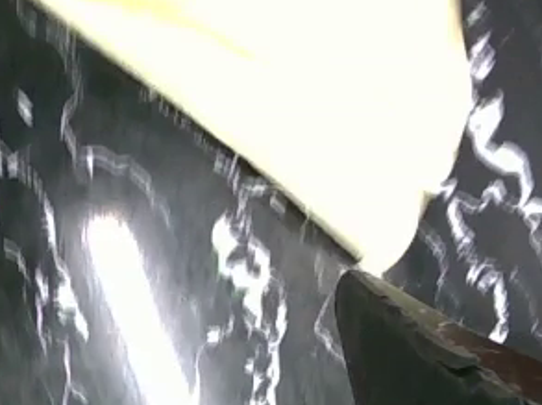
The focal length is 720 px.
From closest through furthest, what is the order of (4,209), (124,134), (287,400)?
(4,209) → (124,134) → (287,400)

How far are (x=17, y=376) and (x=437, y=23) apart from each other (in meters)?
0.302

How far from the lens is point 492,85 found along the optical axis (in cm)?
44.5

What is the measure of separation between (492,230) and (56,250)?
0.251 m

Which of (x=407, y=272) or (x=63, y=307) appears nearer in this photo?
(x=63, y=307)

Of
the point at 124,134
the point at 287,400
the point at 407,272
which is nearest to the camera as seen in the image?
the point at 124,134

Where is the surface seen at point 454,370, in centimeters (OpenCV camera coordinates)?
(2.3, 2.2, 9.7)

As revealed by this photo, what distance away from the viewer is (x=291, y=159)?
15.48 inches

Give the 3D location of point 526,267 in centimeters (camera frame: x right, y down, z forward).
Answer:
(14.6, 3.8, 44.9)

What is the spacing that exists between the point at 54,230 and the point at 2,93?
0.072 metres

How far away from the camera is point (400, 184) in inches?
16.48

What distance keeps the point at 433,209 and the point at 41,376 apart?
0.768 ft

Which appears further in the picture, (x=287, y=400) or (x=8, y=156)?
(x=287, y=400)

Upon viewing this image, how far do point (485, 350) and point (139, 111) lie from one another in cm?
28.3

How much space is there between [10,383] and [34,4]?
0.613 ft

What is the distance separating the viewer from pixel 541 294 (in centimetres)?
45.2

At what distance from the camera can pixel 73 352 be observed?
0.345 meters

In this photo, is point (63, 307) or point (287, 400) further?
point (287, 400)

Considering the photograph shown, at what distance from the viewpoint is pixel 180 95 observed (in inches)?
14.43

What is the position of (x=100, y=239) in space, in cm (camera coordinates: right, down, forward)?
(-8.5, 1.8, 35.3)

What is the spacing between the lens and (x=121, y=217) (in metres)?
0.357

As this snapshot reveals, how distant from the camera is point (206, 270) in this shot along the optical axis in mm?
373

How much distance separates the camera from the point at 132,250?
35.9 centimetres
